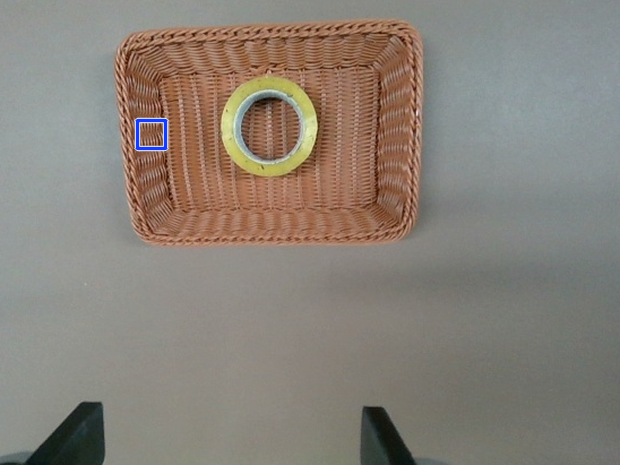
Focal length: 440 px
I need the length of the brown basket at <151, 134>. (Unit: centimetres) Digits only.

34.6

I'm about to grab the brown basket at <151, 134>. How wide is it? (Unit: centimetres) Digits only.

24.5

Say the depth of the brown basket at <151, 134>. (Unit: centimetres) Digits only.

54.9

